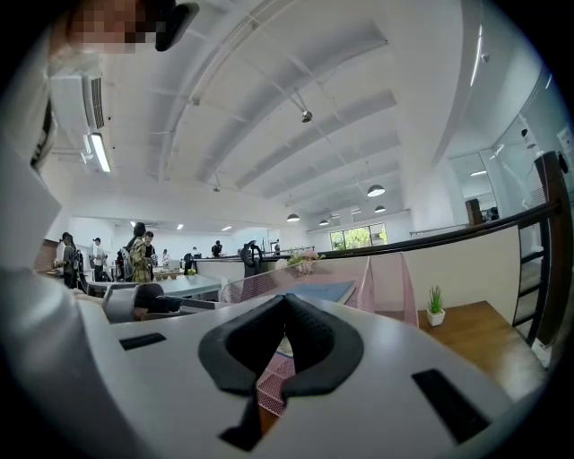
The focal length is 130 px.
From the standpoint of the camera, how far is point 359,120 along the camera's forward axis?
2.404m

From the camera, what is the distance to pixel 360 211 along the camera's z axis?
17.415ft

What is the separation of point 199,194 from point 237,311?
196.57 inches

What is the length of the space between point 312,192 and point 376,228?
3.010 meters

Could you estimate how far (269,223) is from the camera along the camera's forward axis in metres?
5.356

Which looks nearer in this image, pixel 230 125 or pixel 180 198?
pixel 230 125

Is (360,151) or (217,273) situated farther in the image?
(360,151)

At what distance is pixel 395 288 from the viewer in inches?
17.79

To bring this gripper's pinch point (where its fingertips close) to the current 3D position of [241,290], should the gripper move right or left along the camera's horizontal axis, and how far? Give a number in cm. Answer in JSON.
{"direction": "left", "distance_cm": 8.5}

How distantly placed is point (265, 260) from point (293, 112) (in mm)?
2897

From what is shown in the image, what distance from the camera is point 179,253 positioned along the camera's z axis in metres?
3.924

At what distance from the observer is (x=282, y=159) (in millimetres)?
3541

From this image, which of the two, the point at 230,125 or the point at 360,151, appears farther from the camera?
the point at 360,151

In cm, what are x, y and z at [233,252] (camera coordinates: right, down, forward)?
(-200.3, 95.1, 487.3)

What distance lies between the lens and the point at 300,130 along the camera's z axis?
2776mm

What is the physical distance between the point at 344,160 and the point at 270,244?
396.8 cm

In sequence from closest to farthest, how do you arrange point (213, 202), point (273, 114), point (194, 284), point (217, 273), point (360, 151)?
1. point (194, 284)
2. point (217, 273)
3. point (273, 114)
4. point (360, 151)
5. point (213, 202)

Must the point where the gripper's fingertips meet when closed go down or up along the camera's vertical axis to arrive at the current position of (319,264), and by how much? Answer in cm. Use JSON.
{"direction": "down", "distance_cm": 10.8}

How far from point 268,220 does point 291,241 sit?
122.4 centimetres

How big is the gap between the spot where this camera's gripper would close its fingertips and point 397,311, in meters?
0.657

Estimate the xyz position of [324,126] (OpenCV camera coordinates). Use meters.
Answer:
(0.876, -2.348, 2.682)

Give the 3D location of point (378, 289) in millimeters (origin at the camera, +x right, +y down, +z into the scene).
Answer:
(400, 272, 498)

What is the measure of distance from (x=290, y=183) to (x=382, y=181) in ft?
11.707

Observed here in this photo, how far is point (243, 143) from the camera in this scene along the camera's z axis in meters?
2.888

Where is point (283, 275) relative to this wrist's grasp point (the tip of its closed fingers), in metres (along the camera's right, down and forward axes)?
(-0.001, 0.085, 0.265)

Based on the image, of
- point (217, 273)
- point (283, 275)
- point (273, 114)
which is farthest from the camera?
point (273, 114)

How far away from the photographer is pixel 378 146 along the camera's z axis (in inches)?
125.06
